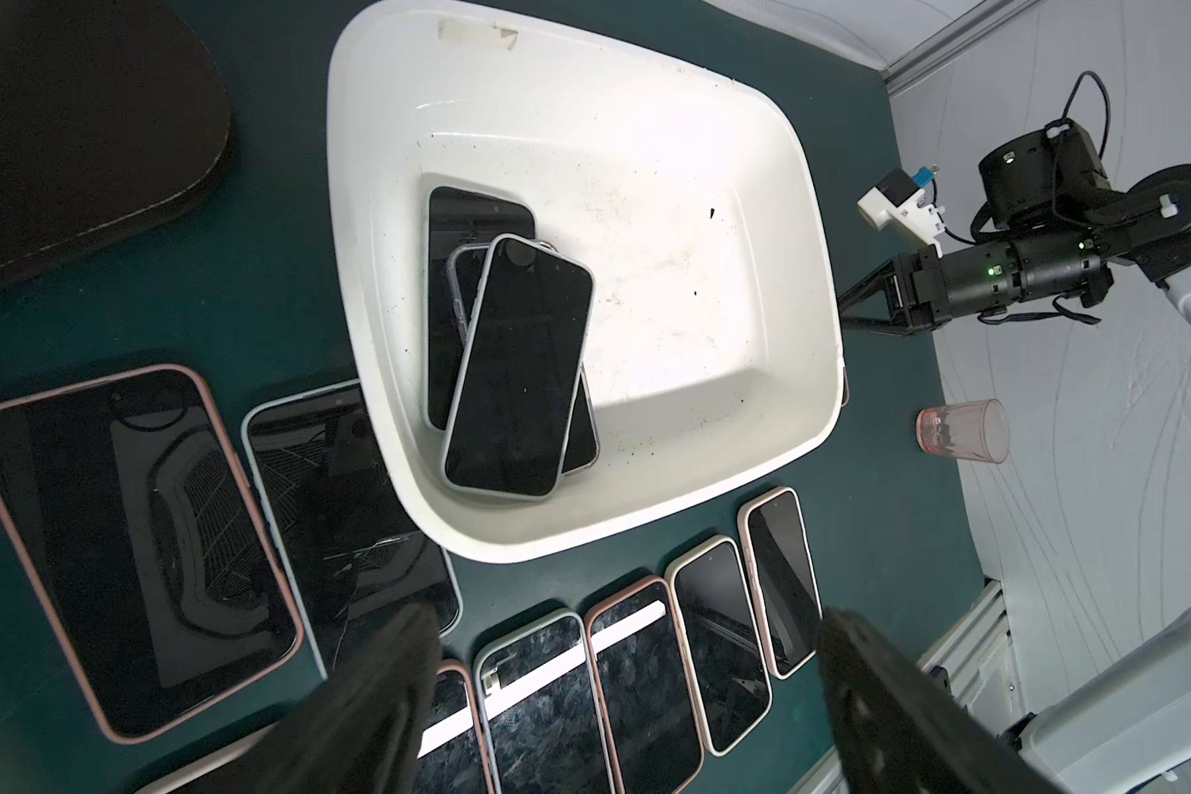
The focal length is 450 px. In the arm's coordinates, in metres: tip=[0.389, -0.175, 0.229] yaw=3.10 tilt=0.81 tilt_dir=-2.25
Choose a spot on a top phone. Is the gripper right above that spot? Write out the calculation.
Top phone: at (516, 371)
Spot straight below the gripper: (476, 539)
Error right in the picture ~ 0.028 m
Error up in the picture ~ 0.082 m
Picture right, in the arm's axes = (cos(yaw), sin(yaw)) = (cos(3.10), sin(3.10)) = (-0.999, 0.042)
Picture up, in the arm's axes = (-sin(yaw), cos(yaw)) = (-0.042, -0.999)
Move = error right * picture right + error up * picture up = 0.028 * (-0.999, 0.042) + 0.082 * (-0.042, -0.999) = (-0.031, -0.081) m
New position = tip + move = (0.389, -0.175) + (-0.031, -0.081) = (0.358, -0.256) m
Length of the move = sqrt((-0.031)**2 + (-0.081)**2) = 0.087 m
Lined up (within 0.02 m)? 0.087 >= 0.02, so no
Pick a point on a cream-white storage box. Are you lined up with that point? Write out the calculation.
Cream-white storage box: at (688, 171)
Spot straight below the gripper: (476, 539)
Error right in the picture ~ 0.188 m
Error up in the picture ~ 0.275 m
Picture right, in the arm's axes = (cos(yaw), sin(yaw)) = (cos(3.10), sin(3.10)) = (-0.999, 0.042)
Picture up, in the arm's axes = (-sin(yaw), cos(yaw)) = (-0.042, -0.999)
Move = error right * picture right + error up * picture up = 0.188 * (-0.999, 0.042) + 0.275 * (-0.042, -0.999) = (-0.199, -0.267) m
New position = tip + move = (0.389, -0.175) + (-0.199, -0.267) = (0.190, -0.442) m
Length of the move = sqrt((-0.199)**2 + (-0.267)**2) = 0.333 m
Lined up (within 0.02 m)? 0.333 >= 0.02, so no
